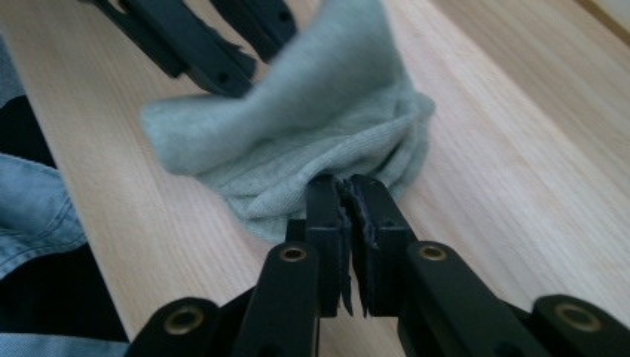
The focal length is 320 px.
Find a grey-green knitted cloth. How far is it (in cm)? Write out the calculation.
Location: (332, 118)
Endpoints: (208, 186), (405, 72)
Apparent span = sqrt((405 - 208)^2 + (186 - 72)^2) = 228 px
Physical span: about 6.9 cm
Distance = focal length * physical span / apparent span = 320 * 6.9 / 228 = 9.7 cm
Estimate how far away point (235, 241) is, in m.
0.122
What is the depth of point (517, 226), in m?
0.112
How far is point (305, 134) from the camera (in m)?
0.095
